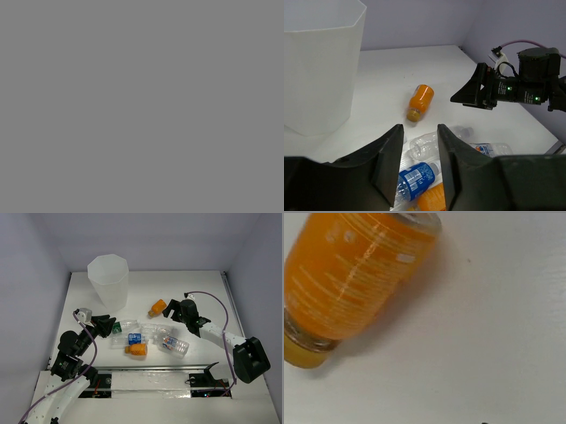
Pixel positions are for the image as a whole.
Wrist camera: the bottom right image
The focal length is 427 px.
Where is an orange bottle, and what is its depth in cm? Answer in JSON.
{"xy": [353, 239], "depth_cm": 20.2}
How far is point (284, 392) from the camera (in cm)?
30.7
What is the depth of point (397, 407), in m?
0.263
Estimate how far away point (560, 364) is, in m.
0.219
